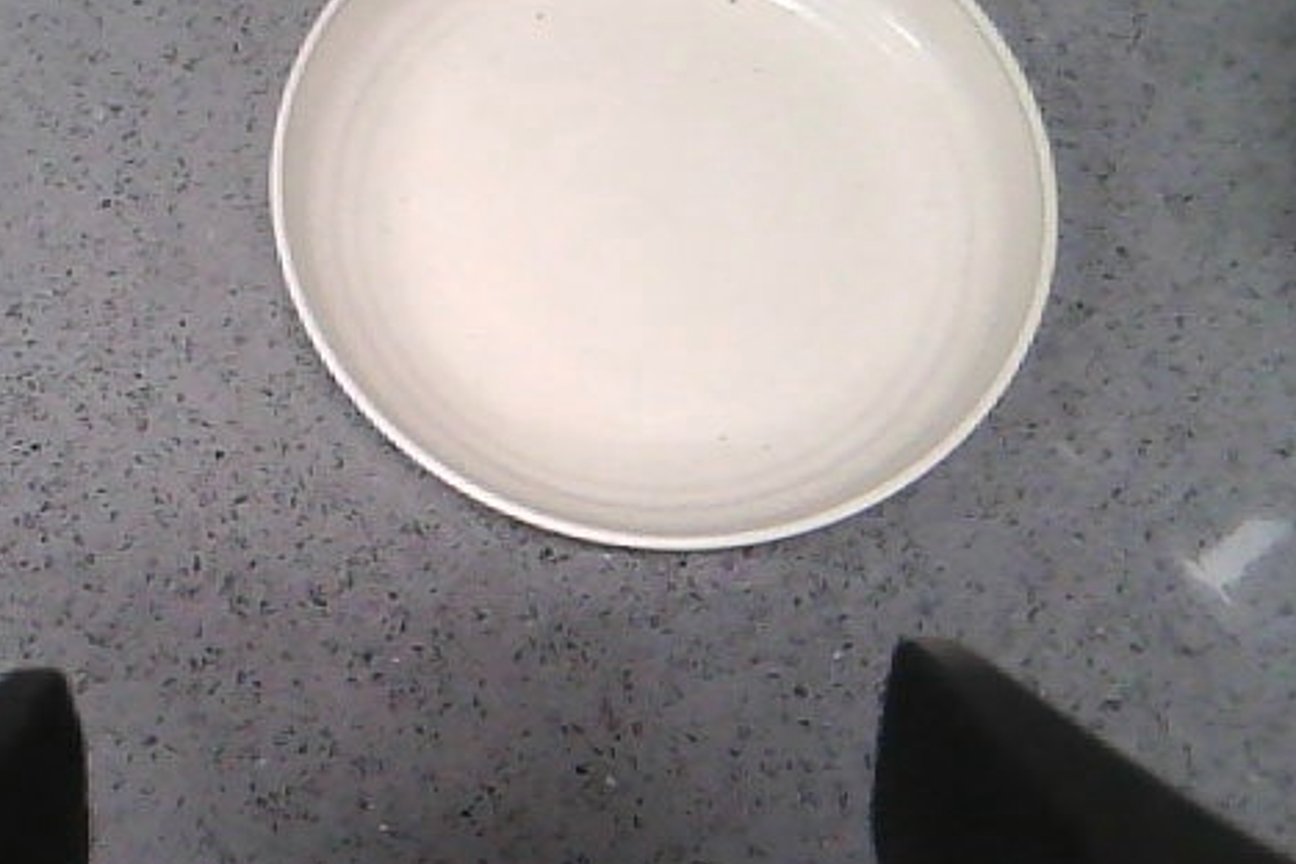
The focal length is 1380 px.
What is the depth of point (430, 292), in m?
0.353
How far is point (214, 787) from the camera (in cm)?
31.8
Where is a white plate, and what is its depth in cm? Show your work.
Location: (666, 195)
Endpoints: (272, 202), (1053, 202)
Apparent size = 1053 − 272 = 781 px
True size ≈ 19.3 cm
Depth = focal length × true size ÷ apparent size = 1380 × 19.3 ÷ 781 = 34.1 cm
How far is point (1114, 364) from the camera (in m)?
0.358
